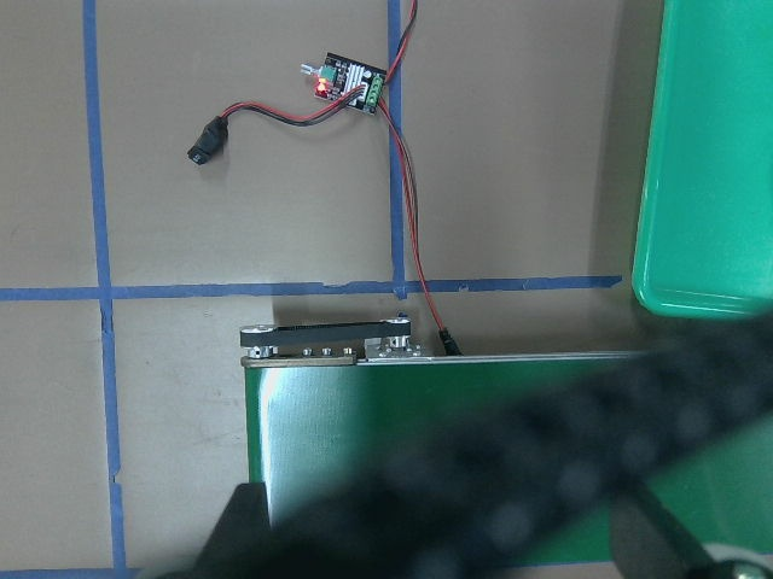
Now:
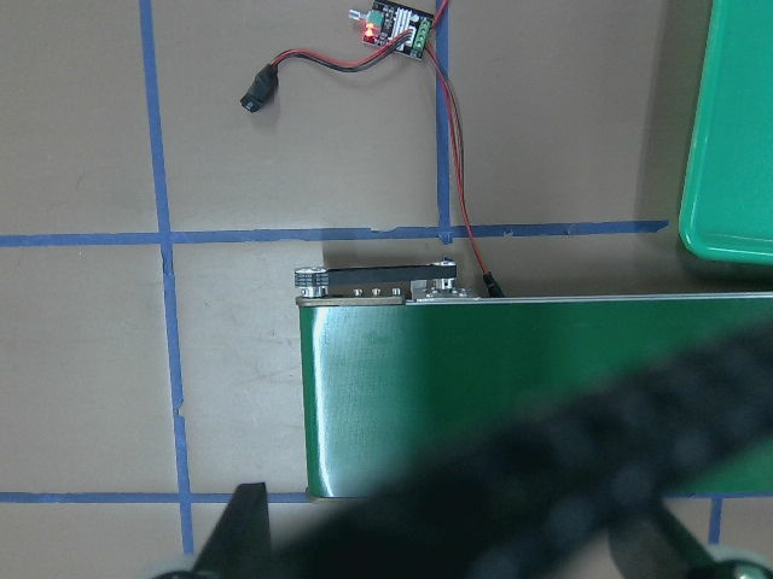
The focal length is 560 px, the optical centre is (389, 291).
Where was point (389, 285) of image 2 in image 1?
[341, 344]
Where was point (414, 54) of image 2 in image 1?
[367, 109]
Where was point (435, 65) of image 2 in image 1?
[388, 121]
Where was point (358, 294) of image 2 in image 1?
[307, 354]
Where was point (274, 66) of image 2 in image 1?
[224, 119]
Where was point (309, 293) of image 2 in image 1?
[256, 354]
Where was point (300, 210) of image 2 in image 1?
[249, 264]
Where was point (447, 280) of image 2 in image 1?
[401, 337]
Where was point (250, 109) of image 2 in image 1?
[198, 161]
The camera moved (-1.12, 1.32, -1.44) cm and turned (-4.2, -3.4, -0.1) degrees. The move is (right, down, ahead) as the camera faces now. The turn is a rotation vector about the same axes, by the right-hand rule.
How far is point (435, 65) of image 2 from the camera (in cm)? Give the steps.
Match in image 1: (388, 121)
Lens distortion: small
With the camera's turn undone = (388, 121) rotated by (4.2, 3.4, 0.1) degrees = (422, 75)
Parallax in x = 422 - 435 = -13 px
Pixels from centre = 422 - 389 = 33 px
Depth = (focal length × move right - pixels from centre × move ahead) / parallax = (560 × (-1.12) - 33 × (-1.44)) / (-13) = (-627.2 - (-47.52)) / (-13) = -579.68 / (-13) = 44.6 cm
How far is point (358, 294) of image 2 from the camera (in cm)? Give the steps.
Match in image 1: (307, 354)
Lens distortion: small
With the camera's turn undone = (307, 354) rotated by (4.2, 3.4, 0.1) degrees = (341, 312)
Parallax in y = 312 - 294 = 18 px
Pixels from centre = 312 - 291 = 21 px
Depth = (focal length × move down - pixels from centre × move ahead) / parallax = (560 × 1.32 - 21 × (-1.44)) / 18 = (739.2 - (-30.24)) / 18 = 769.44 / 18 = 42.7 cm
